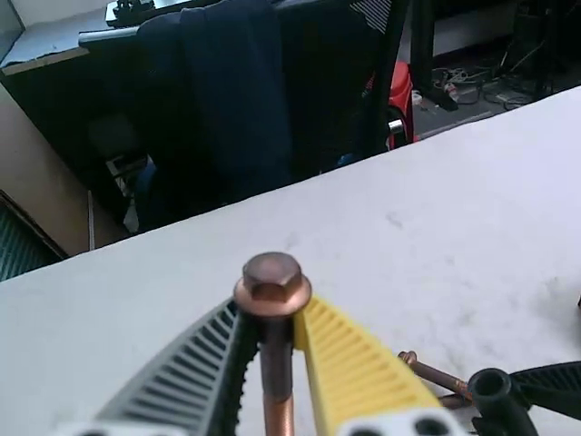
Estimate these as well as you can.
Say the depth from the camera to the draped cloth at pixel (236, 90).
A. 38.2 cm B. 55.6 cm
B. 55.6 cm
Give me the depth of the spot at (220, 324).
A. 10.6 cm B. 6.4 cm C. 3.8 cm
A. 10.6 cm
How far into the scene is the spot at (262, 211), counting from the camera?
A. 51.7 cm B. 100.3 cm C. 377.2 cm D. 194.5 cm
A. 51.7 cm
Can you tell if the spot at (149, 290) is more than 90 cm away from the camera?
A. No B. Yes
A. No
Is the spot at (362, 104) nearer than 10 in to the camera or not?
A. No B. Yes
A. No
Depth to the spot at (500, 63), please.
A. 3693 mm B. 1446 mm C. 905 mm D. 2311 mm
D. 2311 mm
